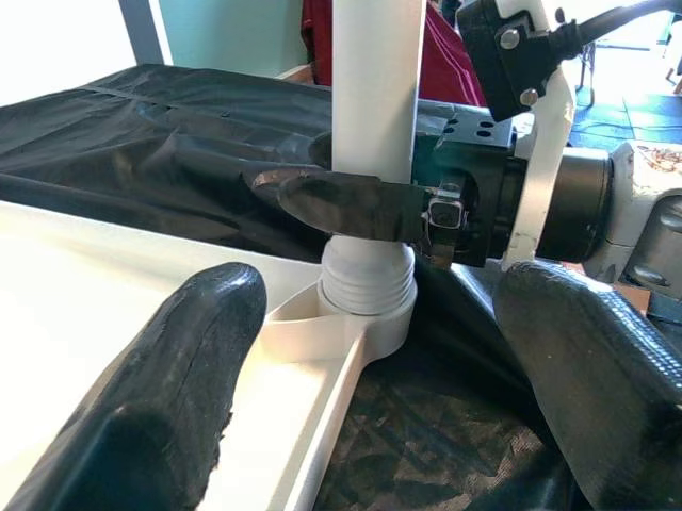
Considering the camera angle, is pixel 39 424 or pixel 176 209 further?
pixel 176 209

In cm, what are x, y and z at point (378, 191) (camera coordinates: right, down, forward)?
(1.1, -2.2, 15.2)

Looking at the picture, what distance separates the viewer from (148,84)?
57.3 centimetres

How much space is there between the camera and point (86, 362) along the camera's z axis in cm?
20.6

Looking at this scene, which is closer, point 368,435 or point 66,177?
point 368,435

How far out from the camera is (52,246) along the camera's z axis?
255mm

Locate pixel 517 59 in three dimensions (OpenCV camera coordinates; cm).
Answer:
(5.0, -5.7, 12.7)

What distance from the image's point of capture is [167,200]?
12.23 inches

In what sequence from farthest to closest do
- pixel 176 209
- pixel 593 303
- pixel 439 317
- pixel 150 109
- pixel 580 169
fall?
1. pixel 150 109
2. pixel 176 209
3. pixel 439 317
4. pixel 580 169
5. pixel 593 303

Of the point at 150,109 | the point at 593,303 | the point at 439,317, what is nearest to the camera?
the point at 593,303

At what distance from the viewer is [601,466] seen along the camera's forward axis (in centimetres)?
6.7

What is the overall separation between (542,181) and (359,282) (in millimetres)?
84

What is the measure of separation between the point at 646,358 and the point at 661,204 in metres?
0.107

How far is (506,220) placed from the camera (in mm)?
154

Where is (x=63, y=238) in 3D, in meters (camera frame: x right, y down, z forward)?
(-0.165, -0.008, 0.251)

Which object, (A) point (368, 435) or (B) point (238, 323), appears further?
(A) point (368, 435)

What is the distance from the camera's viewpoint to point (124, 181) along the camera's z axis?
1.078 feet

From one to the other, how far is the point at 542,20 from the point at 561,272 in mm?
79

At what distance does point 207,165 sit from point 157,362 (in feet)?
0.962

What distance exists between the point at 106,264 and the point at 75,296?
0.024 metres

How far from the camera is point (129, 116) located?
1.528 ft

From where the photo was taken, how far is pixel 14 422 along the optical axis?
18.3 centimetres

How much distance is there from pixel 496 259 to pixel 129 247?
193 millimetres
